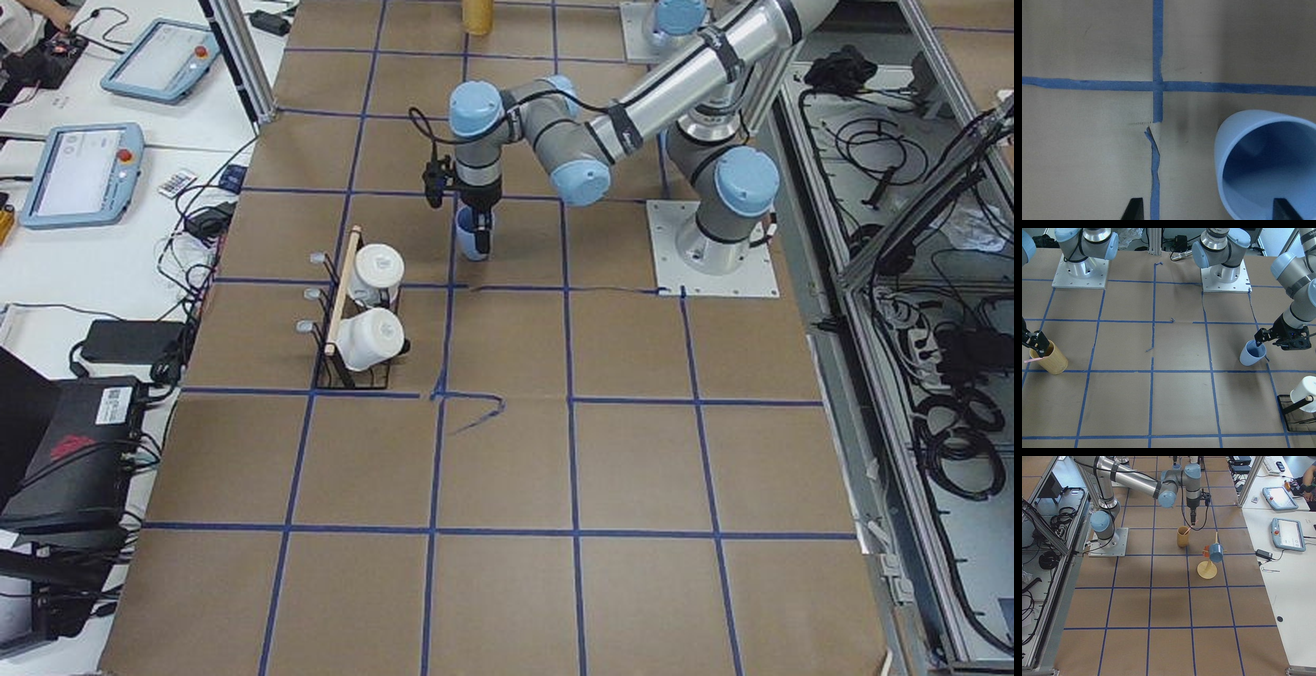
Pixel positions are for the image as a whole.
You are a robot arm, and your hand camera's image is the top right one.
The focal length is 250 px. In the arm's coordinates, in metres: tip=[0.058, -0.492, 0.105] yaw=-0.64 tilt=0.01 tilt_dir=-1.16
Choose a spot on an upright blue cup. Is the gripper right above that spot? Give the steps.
Upright blue cup: pixel (1279, 166)
Going straight down, the gripper lands at: (1199, 161)
Gap right in the picture ≈ 0.071 m
Gap up in the picture ≈ 0.005 m (measured in the arm's xy plane; from this camera angle, the point appears below the landing spot)
Picture right, in the arm's axes = (cos(yaw), sin(yaw)) = (cos(-0.64), sin(-0.64)) = (0.802, -0.597)
Picture up, in the arm's axes = (-sin(yaw), cos(yaw)) = (0.597, 0.802)
Move = gap right × picture right + gap up × picture up = 0.071 × (0.802, -0.597) + 0.005 × (0.597, 0.802) = (0.060, -0.038) m
Target = tip + move = (0.058, -0.492) + (0.060, -0.038) = (0.118, -0.530) m
Distance to move = √(0.060² + (-0.038)²) = 0.071 m
Lined up (within 0.02 m)? 0.071 ≥ 0.02, so no
